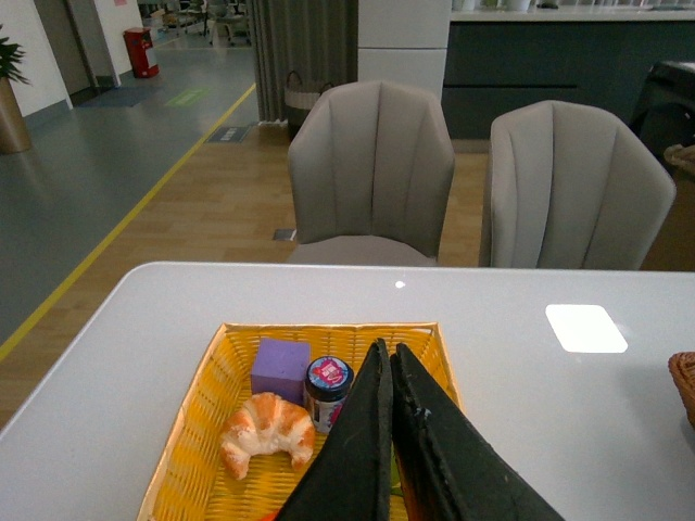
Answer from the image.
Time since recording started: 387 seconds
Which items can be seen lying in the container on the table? A croissant, a purple block and a jar
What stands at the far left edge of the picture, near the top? A potted plant
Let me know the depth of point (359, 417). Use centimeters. about 7.2 cm
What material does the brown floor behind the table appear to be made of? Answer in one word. Wood
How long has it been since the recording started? 387 seconds
